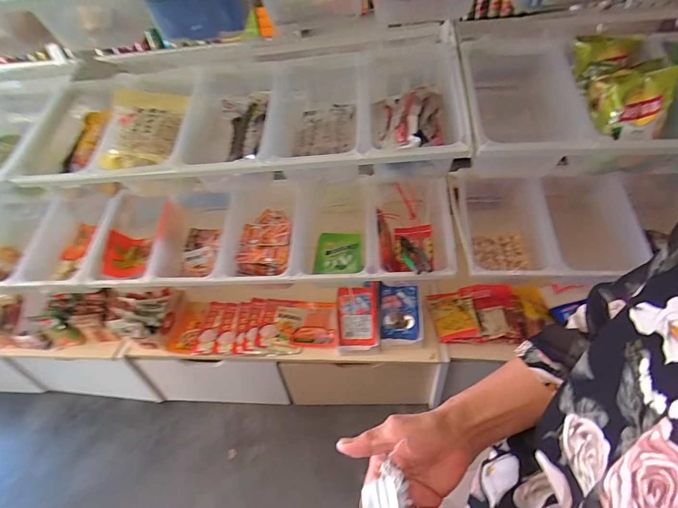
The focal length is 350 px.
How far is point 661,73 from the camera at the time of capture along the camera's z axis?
638mm

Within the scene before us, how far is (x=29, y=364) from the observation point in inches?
48.47

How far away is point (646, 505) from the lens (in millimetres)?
191

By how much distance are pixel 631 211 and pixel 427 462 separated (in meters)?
1.092

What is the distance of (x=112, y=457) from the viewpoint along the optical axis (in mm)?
1194

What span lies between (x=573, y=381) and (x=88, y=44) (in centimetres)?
95.2

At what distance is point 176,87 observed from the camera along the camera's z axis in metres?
0.923

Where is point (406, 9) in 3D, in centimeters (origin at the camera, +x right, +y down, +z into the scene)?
(11.4, -41.3, 59.4)

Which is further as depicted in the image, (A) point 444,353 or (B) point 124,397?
(B) point 124,397

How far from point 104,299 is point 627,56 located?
4.934 feet

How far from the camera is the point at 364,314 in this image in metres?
1.069

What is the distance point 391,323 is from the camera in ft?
3.509

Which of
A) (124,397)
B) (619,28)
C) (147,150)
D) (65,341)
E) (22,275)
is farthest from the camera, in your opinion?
(124,397)

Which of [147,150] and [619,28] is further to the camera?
[619,28]

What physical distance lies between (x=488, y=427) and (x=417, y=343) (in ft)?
2.307

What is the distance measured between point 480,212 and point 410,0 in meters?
0.634

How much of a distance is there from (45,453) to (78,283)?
0.726 metres

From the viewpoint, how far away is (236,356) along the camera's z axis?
1.076 meters

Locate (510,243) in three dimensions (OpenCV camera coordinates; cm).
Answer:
(44.4, -2.8, 91.0)

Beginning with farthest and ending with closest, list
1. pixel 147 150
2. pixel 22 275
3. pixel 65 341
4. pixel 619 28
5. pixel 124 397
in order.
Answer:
1. pixel 124 397
2. pixel 65 341
3. pixel 22 275
4. pixel 619 28
5. pixel 147 150

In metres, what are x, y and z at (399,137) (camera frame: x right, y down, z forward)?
(0.123, -0.239, 0.719)

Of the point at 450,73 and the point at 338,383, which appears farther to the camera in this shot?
the point at 338,383

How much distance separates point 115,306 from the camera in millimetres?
1109
